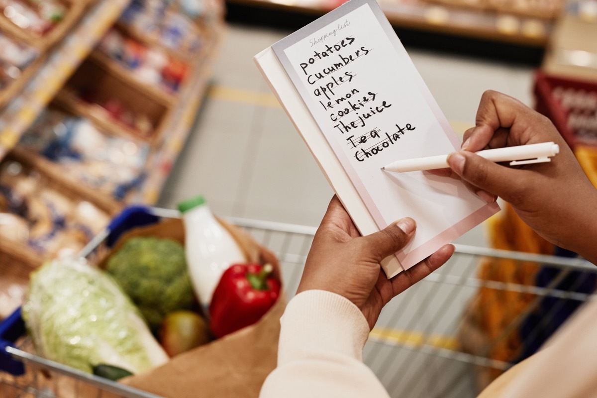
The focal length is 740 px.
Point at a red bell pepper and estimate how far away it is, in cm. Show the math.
Pixel: (242, 297)
Edge pixels: (211, 331), (271, 265)
Size in the image = √((271 − 211)² + (331 − 265)²) = 89 px
Actual size ≈ 11.2 cm
Depth = focal length × actual size ÷ size in the image = 740 × 11.2 ÷ 89 = 93.1 cm
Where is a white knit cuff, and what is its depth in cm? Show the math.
Pixel: (322, 327)
Edge pixels: (280, 332), (367, 323)
Size in the image = √((367 − 280)² + (332 − 323)²) = 87 px
Actual size ≈ 8.1 cm
Depth = focal length × actual size ÷ size in the image = 740 × 8.1 ÷ 87 = 68.9 cm
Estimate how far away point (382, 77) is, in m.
0.755
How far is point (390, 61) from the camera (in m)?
0.757
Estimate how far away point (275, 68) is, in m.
0.751
